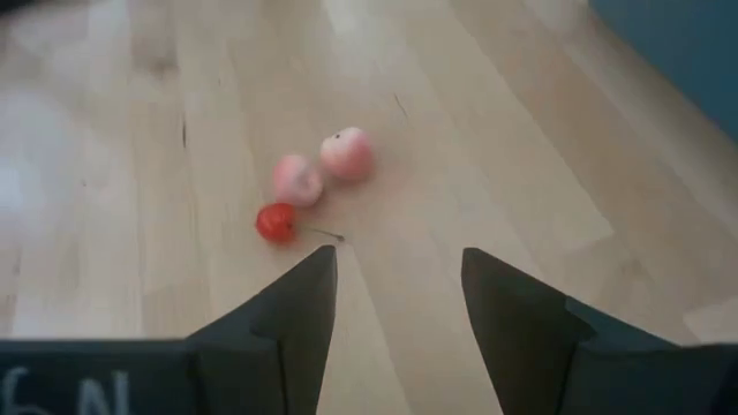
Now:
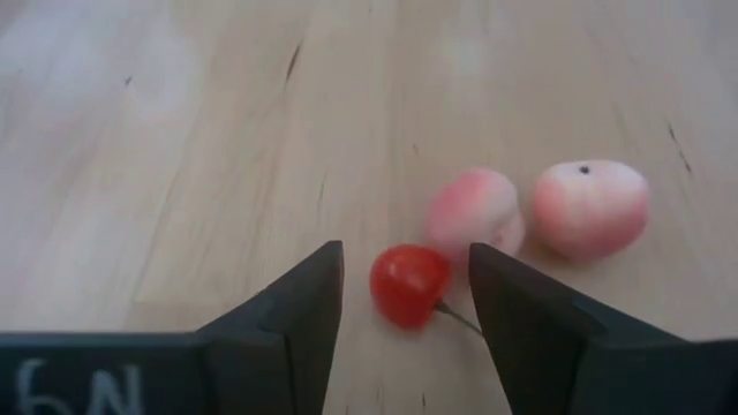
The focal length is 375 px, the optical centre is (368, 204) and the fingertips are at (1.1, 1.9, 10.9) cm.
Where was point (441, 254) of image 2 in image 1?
[283, 202]
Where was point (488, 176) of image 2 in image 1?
[288, 158]
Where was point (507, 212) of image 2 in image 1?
[302, 171]
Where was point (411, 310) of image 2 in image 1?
[280, 234]
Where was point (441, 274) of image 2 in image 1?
[287, 211]
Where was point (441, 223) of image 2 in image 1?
[276, 188]
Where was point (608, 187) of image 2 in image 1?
[345, 141]
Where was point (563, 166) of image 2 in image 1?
[328, 138]
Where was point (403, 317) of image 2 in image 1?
[277, 239]
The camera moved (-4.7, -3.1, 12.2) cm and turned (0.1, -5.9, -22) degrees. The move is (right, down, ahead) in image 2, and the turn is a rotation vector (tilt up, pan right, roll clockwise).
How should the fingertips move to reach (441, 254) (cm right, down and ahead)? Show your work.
In image 1: (283, 202)
Lens distortion: small
Corrected for the turn = (283, 202) rotated by (-0.1, 5.9, 22) degrees = (329, 179)
Disparity in x = 329 - 441 = -112 px
Pixels from centre = 329 - 368 = -39 px
Depth = (focal length * move right - pixels from centre * move ahead) / disparity = (375 * (-4.7) - (-39) * 12.2) / (-112) = (-1762.5 - (-475.8)) / (-112) = -1286.7 / (-112) = 11.5 cm
Right of the camera = (x - centre x) * depth / focal length = (441 - 368) * 11.5 / 375 = 2.2 cm
Down from the camera = (y - centre y) * depth / focal length = (254 - 204) * 11.5 / 375 = 1.5 cm
From the fingertips = (right, down, depth) - fingertips = (2.2, 1.5, 11.5) - (1.1, 1.9, 10.9) = (1.1, -0.4, 0.6) cm
Would closing now pinch that exact spot? maybe
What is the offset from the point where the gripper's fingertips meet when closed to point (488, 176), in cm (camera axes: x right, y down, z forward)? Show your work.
In image 1: (288, 158)
Lens distortion: small
Corrected for the turn = (288, 158) rotated by (-0.1, 5.9, 22) degrees = (349, 140)
Disparity in x = 349 - 488 = -139 px
Pixels from centre = 349 - 368 = -19 px
Depth = (focal length * move right - pixels from centre * move ahead) / disparity = (375 * (-4.7) - (-19) * 12.2) / (-139) = (-1762.5 - (-231.8)) / (-139) = -1530.7 / (-139) = 11.0 cm
Right of the camera = (x - centre x) * depth / focal length = (488 - 368) * 11.0 / 375 = 3.5 cm
Down from the camera = (y - centre y) * depth / focal length = (176 - 204) * 11.0 / 375 = -0.8 cm
From the fingertips = (right, down, depth) - fingertips = (3.5, -0.8, 11.0) - (1.1, 1.9, 10.9) = (2.4, -2.7, 0.1) cm
Would closing now pinch that exact spot? no
